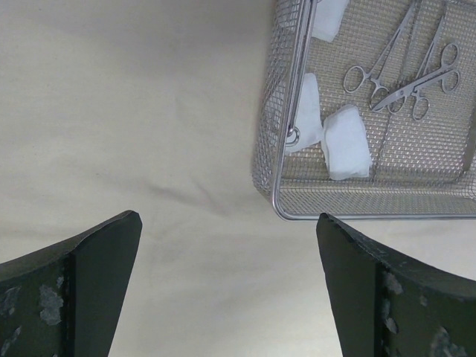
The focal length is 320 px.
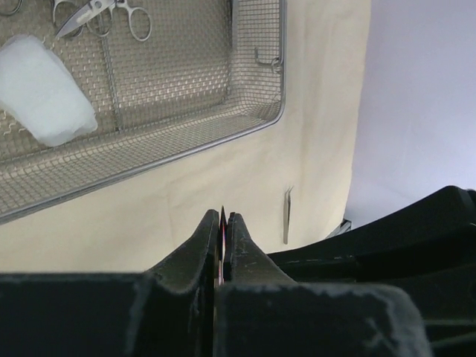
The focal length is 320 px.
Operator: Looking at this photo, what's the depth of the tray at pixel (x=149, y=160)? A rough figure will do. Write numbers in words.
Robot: Twenty-eight centimetres.
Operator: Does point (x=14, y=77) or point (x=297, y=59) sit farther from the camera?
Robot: Point (x=297, y=59).
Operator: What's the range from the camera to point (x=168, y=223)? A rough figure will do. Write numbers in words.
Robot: Thirty-eight centimetres.
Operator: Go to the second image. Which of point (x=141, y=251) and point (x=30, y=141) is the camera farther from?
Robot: Point (x=141, y=251).
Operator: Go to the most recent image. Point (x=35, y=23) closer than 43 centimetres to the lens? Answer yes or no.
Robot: Yes.
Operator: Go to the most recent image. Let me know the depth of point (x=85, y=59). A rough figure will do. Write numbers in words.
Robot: Twenty-seven centimetres.
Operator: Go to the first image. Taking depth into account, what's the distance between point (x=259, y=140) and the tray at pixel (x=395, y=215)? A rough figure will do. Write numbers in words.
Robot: Sixteen centimetres.
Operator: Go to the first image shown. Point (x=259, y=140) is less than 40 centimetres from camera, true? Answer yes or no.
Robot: Yes.
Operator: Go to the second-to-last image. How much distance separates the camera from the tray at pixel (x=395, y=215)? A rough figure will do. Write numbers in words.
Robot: Thirty-three centimetres.
